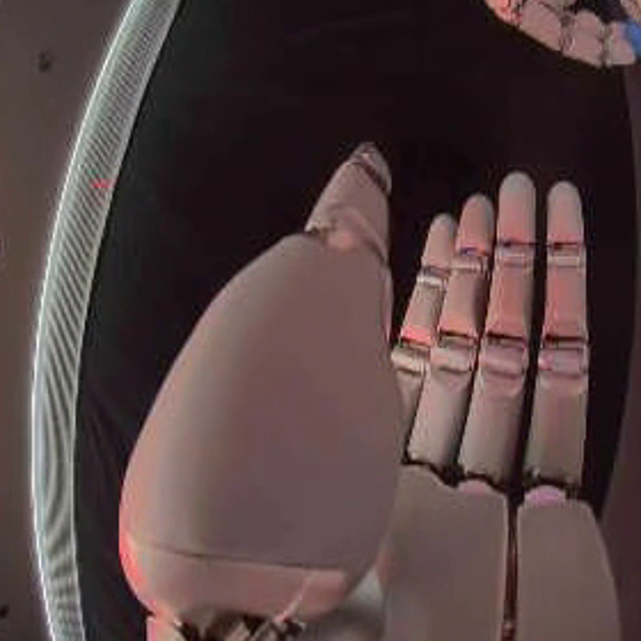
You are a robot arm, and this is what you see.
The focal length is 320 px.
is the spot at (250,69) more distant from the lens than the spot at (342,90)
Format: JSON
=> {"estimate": true}
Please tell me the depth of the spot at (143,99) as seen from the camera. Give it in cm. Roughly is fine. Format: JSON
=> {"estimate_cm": 119}
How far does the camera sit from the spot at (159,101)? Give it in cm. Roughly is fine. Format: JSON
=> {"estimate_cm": 112}
